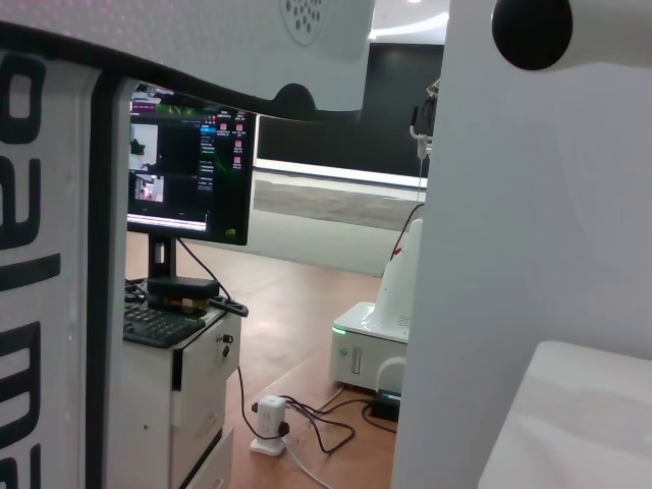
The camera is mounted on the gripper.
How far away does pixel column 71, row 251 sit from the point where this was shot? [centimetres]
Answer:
35.7 centimeters.
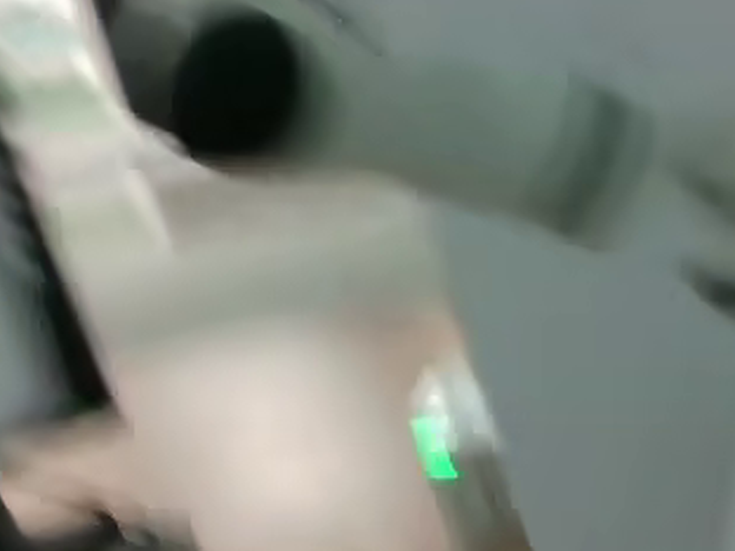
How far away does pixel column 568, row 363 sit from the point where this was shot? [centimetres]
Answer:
83.7 centimeters.
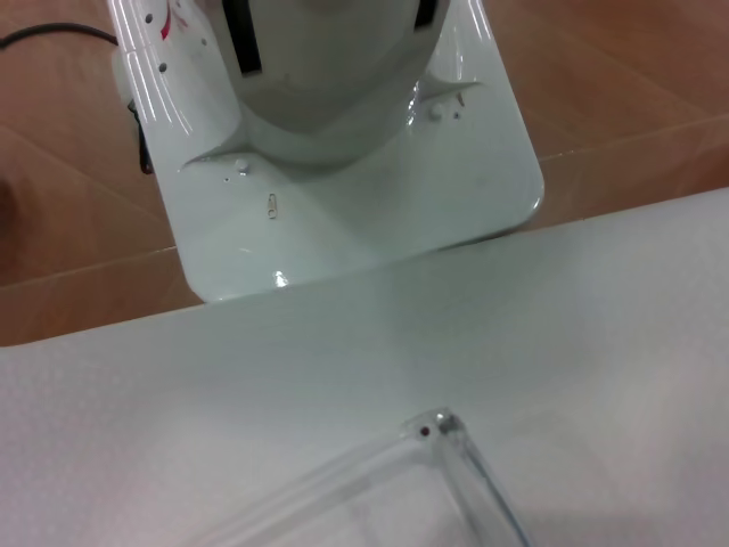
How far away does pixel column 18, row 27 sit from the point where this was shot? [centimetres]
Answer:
74.3 centimeters.
